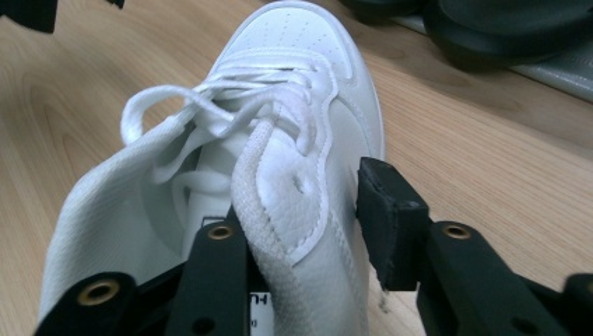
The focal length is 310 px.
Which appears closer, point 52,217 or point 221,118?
point 221,118

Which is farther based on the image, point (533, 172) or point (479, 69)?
point (479, 69)

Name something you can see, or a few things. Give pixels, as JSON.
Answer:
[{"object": "laces", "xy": [211, 105]}]

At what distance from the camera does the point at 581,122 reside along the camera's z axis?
0.178 metres

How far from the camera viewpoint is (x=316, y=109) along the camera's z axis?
0.334 feet

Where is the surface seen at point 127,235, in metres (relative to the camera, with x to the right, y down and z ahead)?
(-0.050, 0.020, 0.091)

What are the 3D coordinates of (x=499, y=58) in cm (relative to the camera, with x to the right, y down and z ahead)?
(12.0, -6.4, 17.7)

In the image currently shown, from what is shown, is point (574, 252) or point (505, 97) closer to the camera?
point (574, 252)

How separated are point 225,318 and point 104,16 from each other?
1.293 feet

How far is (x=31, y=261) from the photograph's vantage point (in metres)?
0.188

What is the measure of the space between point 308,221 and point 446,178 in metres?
0.128

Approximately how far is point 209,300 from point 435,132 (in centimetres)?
17.9

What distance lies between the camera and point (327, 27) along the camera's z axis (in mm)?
169

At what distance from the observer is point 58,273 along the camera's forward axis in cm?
7.2

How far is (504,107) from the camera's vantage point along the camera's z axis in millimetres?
192

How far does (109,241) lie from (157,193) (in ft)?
0.069

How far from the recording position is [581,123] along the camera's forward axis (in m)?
0.177

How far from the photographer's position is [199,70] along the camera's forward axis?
25.7cm
